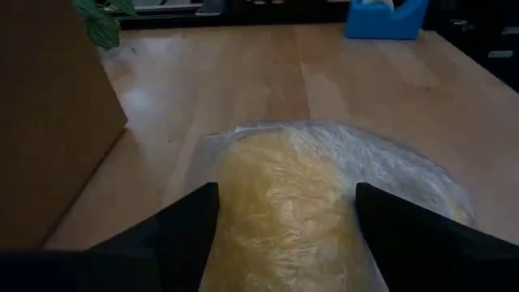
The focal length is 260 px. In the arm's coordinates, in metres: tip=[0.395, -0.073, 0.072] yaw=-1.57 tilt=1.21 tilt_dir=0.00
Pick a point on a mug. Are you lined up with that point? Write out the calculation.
Mug: at (283, 212)
Where the gripper would land, going straight down: (286, 194)
Error right in the picture ~ -0.002 m
Error up in the picture ~ -0.011 m
Picture right, in the arm's axes = (cos(yaw), sin(yaw)) = (cos(-1.57), sin(-1.57)) = (0.001, -1.000)
Picture up, in the arm's axes = (-sin(yaw), cos(yaw)) = (1.000, 0.001)
Move = error right * picture right + error up * picture up = -0.002 * (0.001, -1.000) + (-0.011) * (1.000, 0.001) = (-0.011, 0.002) m
Target = tip + move = (0.395, -0.073) + (-0.011, 0.002) = (0.384, -0.071) m
Distance to move = sqrt((-0.011)**2 + 0.002**2) = 0.011 m
Lined up (within 0.02 m)? 0.011 < 0.02, so yes
